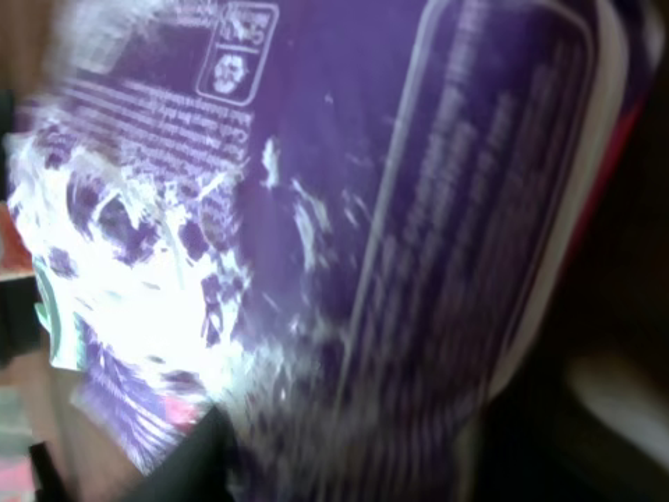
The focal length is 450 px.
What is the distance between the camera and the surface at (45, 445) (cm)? Around 65.0 cm.
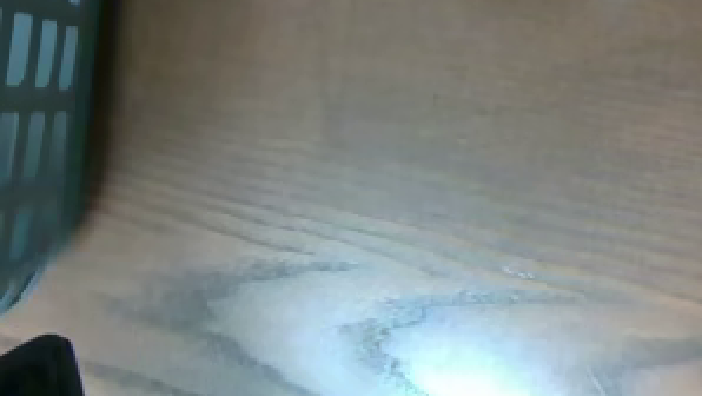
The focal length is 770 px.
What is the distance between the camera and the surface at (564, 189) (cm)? Around 35.6 cm.
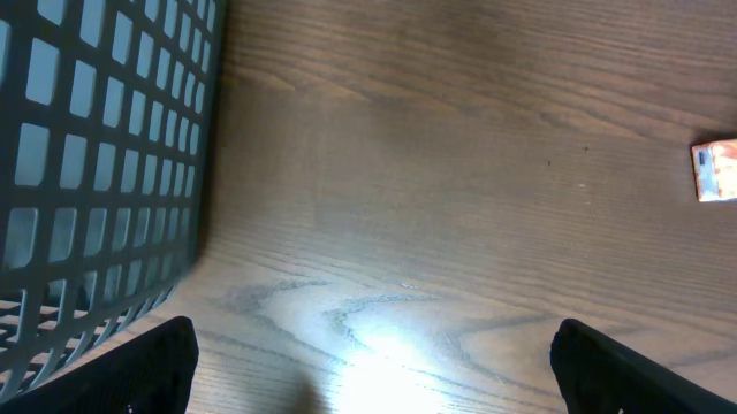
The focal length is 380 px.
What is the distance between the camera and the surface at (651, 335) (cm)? Around 35.4 cm.
